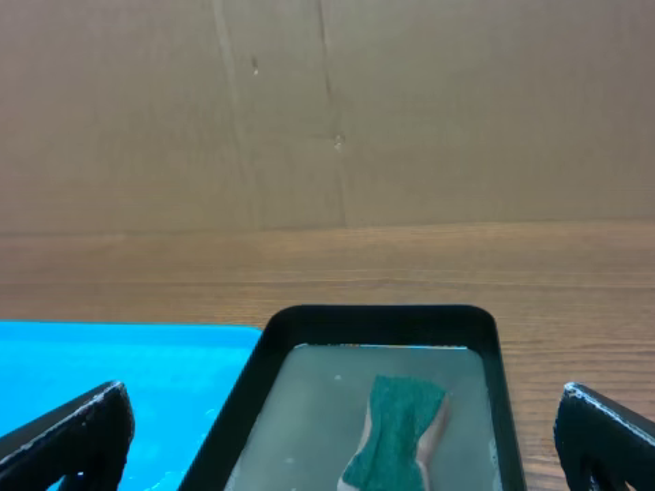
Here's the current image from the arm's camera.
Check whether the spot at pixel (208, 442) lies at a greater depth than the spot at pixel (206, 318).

nope

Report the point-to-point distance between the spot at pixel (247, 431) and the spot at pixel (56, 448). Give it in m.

0.269 meters

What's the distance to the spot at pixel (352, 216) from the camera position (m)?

0.649 meters

